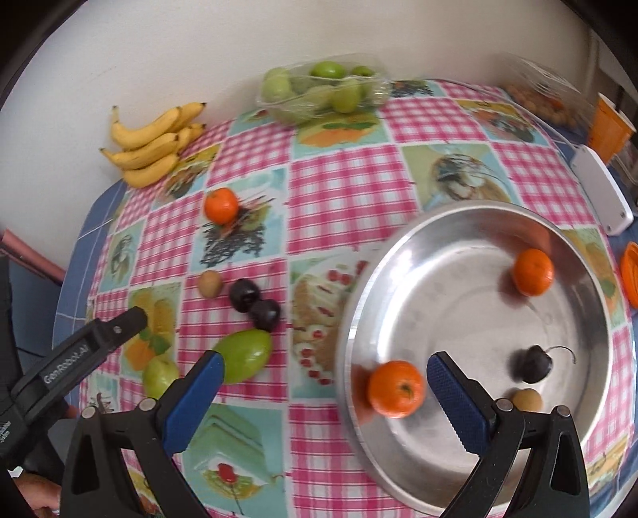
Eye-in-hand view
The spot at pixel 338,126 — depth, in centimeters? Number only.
27.3

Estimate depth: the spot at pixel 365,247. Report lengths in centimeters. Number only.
20.3

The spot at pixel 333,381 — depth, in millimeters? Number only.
170

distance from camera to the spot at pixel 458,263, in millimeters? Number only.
176

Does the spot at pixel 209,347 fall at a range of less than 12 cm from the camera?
nope

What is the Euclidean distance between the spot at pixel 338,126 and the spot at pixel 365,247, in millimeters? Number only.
187

